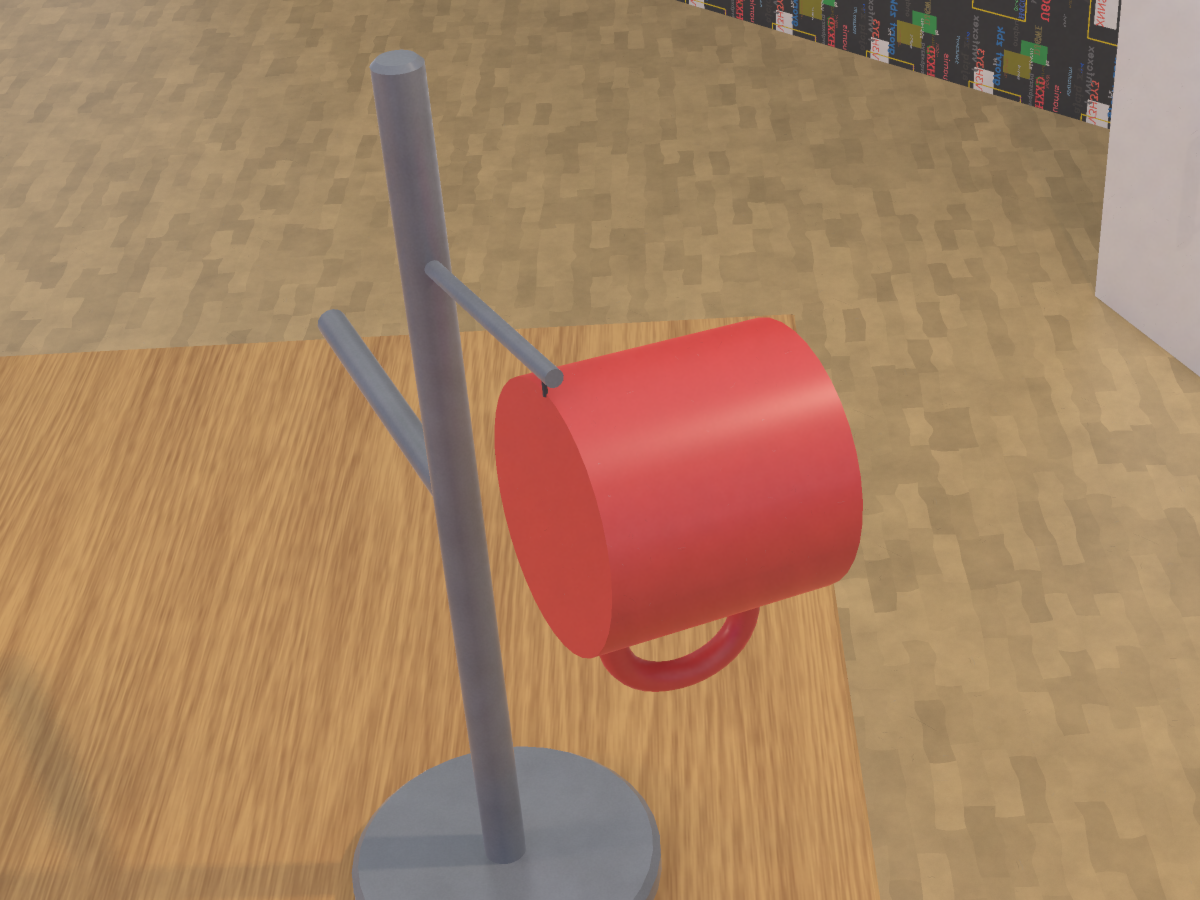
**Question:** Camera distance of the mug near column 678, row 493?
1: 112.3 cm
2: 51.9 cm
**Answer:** 2

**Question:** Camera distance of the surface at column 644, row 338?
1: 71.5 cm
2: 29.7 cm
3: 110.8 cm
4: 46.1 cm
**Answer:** 3

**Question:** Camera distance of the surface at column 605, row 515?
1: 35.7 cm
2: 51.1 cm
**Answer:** 2

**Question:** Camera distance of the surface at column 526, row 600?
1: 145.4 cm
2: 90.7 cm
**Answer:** 2

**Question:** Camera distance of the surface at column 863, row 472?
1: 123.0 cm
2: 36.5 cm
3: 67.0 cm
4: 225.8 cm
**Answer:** 4

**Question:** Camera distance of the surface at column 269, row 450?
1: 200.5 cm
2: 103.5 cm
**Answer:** 2

